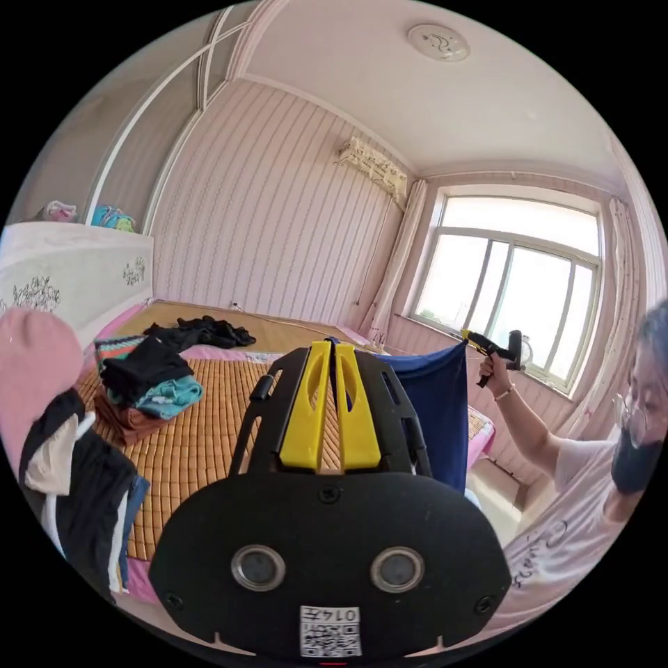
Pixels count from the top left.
How far off is pixel (211, 447) from whoever took this picture? Roughly 49 centimeters
Can you tell if pixel (168, 293) is more than 300 centimeters away from the camera? No
ok so pixel (362, 332) and pixel (359, 167), which one is further away from the camera in this shot Pixel (362, 332)
Distance of pixel (190, 487) from the lens? Roughly 34 centimeters
Tell me how far it is between pixel (211, 447) and pixel (347, 166). Roughly 315 centimeters
